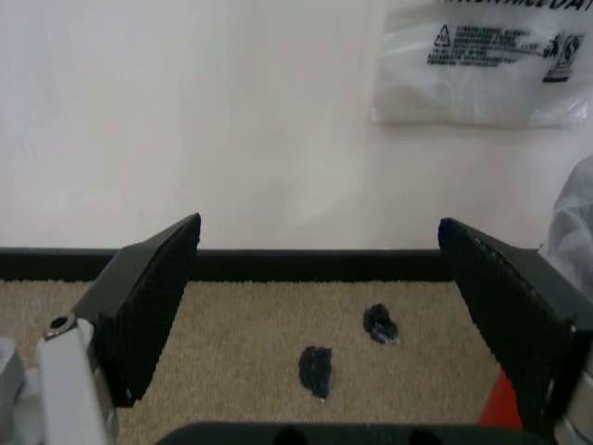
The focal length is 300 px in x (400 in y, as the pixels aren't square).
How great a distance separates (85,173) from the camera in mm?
432

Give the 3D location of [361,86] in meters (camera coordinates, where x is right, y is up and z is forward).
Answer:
(0.088, 0.135, 0.391)

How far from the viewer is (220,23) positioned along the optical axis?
35.5 cm

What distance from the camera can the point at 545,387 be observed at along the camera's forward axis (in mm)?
75

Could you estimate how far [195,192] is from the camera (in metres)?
0.45

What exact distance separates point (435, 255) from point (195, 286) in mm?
409

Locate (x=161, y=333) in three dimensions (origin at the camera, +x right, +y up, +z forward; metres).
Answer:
(-0.042, -0.026, 0.094)

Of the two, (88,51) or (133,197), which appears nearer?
(88,51)

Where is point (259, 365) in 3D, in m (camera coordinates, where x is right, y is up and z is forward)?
(-0.048, -0.147, 0.418)

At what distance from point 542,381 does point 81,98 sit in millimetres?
487

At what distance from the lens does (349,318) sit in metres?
0.47

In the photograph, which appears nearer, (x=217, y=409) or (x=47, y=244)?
(x=217, y=409)

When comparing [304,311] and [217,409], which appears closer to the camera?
[217,409]

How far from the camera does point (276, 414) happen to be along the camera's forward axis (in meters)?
0.38

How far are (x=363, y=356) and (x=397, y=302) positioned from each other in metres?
0.11

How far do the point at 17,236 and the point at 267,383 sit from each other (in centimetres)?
44.1

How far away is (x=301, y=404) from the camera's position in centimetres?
38.5

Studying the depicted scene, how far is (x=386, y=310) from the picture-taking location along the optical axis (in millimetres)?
489

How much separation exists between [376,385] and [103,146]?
1.480 feet

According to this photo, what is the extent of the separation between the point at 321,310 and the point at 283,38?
11.91 inches

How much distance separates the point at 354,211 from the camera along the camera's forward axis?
1.552 ft
